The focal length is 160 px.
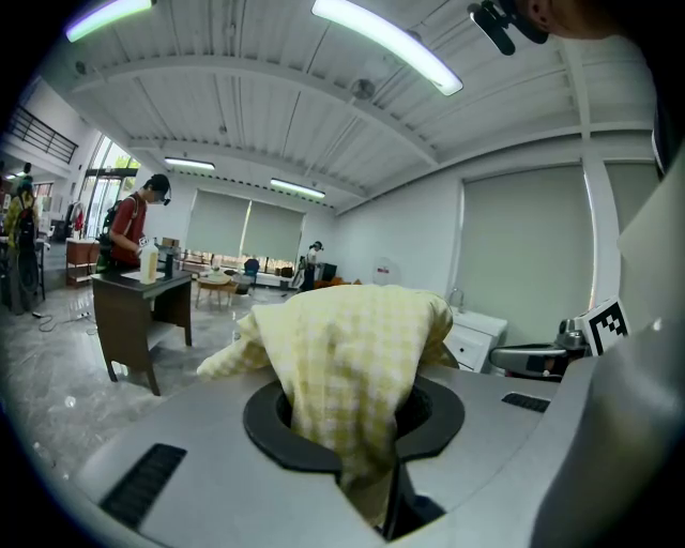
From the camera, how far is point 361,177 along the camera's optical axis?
9.753 feet

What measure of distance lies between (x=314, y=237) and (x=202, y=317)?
3569 millimetres

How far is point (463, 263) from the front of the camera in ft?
5.876

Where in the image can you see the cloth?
[352, 353]

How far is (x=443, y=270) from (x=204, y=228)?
5223mm

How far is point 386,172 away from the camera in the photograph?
2.659 m

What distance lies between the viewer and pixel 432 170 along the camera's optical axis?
6.627 ft

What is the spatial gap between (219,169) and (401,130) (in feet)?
13.470

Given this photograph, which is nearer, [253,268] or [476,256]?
[476,256]

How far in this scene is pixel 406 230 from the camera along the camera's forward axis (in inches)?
99.77

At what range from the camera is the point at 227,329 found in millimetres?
1729

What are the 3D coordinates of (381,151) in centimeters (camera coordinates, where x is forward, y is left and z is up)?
(212.6, -52.9, 190.0)

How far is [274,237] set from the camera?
13.623 ft

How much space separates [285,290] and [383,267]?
305.4 centimetres

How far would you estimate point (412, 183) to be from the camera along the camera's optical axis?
98.45 inches

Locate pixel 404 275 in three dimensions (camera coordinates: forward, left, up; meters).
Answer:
(2.456, -0.887, -0.018)

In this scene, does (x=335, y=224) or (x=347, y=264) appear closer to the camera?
(x=347, y=264)
